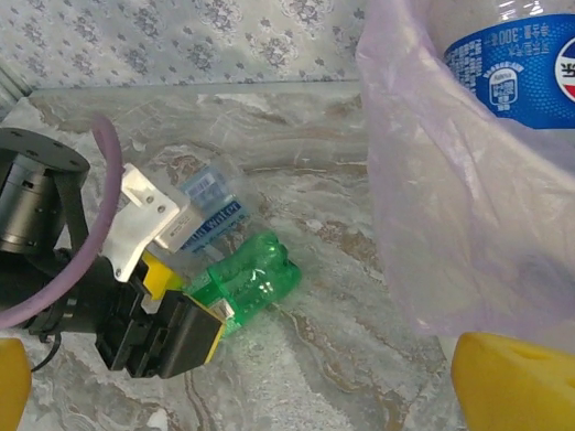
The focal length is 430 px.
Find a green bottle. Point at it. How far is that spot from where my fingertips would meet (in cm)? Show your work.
Where the fingertips would meet: at (242, 357), depth: about 9.3 cm
Green bottle: at (251, 279), depth: about 38.6 cm
Ahead = object depth - fingertip depth = 38.6 - 9.3 = 29.3 cm
Right of the fingertips: about 1.2 cm
Down from the fingertips: about 4.1 cm
Straight-line distance = sqrt(ahead^2 + right^2 + down^2) = sqrt(29.3^2 + 1.2^2 + 4.1^2) = 29.6 cm
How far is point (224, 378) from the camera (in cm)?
38.4
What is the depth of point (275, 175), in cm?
49.6
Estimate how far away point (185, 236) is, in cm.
33.1
